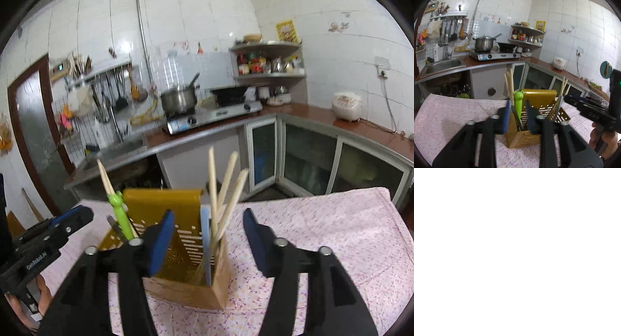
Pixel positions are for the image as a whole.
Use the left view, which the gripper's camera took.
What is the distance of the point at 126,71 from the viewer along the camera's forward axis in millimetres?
973

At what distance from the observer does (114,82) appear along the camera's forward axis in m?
0.949

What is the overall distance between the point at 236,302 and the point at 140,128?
134.3 cm

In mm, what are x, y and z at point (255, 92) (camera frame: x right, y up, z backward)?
(485, 790, -1451)

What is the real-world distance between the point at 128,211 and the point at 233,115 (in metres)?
0.960

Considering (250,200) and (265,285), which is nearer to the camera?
(265,285)

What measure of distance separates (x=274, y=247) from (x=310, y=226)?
0.257m

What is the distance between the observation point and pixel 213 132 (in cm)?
90.9

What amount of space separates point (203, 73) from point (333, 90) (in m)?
1.223

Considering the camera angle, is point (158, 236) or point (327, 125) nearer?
point (158, 236)

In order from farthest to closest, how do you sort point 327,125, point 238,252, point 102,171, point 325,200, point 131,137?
1. point 131,137
2. point 327,125
3. point 325,200
4. point 238,252
5. point 102,171

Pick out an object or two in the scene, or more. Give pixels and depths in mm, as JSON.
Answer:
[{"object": "pale blue spoon", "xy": [205, 243], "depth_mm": 145}, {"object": "pink flowered tablecloth", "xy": [323, 232], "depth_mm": 231}]

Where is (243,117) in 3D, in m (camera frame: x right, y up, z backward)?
(0.243, 0.356, -1.023)

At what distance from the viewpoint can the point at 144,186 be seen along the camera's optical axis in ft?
4.337

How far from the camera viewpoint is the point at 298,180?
3.827ft

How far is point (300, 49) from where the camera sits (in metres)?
1.006

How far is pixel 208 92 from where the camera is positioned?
4.551 feet

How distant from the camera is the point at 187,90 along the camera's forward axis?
92.1 cm
